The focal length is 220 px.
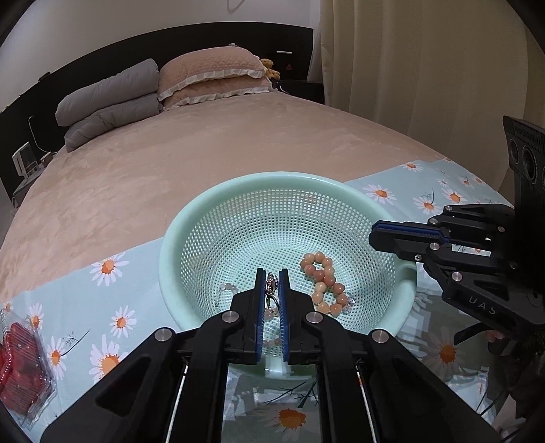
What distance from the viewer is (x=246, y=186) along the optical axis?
0.233 meters

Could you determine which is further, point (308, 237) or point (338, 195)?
point (308, 237)

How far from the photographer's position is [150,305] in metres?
0.189

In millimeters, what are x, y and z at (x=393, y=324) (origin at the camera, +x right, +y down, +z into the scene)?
(76, 65, 109)

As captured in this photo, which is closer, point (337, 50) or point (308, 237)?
point (308, 237)

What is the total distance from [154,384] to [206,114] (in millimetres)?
919

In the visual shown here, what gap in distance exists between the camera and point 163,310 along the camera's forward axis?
0.610 ft

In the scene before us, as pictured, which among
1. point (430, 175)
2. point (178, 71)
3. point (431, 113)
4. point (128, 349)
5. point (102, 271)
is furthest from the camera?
point (178, 71)

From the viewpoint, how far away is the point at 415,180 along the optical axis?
0.375 meters

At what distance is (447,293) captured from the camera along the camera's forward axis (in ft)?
0.278

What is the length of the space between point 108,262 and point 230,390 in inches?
8.75

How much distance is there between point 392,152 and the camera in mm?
482

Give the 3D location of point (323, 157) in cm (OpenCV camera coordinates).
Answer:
(10.8, -13.5, 43.7)

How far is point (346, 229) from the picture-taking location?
23.6 cm

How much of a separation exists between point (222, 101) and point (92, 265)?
1051 millimetres

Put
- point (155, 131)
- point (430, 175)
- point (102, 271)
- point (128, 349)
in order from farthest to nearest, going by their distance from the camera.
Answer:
point (155, 131) > point (430, 175) > point (102, 271) > point (128, 349)

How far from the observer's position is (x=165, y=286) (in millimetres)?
127

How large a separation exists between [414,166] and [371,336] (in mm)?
497

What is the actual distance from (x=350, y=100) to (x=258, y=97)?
29.20 inches

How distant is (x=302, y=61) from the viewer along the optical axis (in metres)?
1.513

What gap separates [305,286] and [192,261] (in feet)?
0.381

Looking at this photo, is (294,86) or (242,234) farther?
(294,86)

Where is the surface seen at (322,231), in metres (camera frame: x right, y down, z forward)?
(0.061, 0.012, 0.259)
